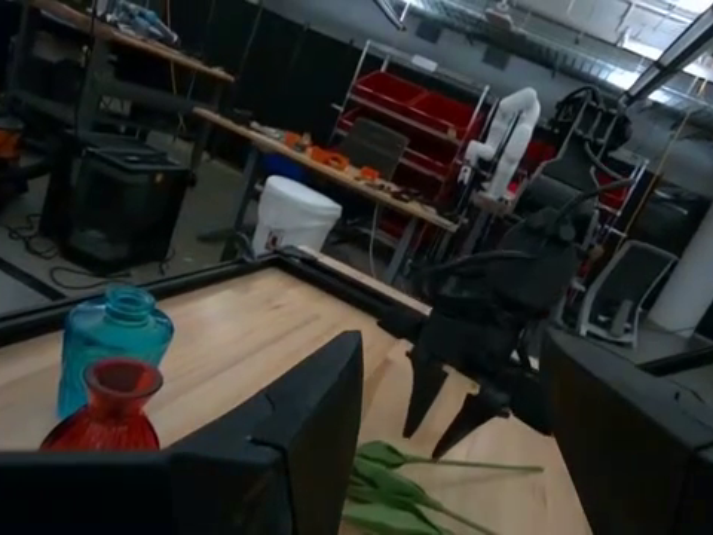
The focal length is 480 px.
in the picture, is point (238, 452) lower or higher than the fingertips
Lower

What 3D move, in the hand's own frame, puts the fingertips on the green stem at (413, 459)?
9 millimeters to the left / 281 millimeters down / 287 millimeters forward

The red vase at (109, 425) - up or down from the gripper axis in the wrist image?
Down

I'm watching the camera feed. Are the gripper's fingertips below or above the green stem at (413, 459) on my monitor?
Above

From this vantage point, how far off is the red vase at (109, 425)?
252 millimeters

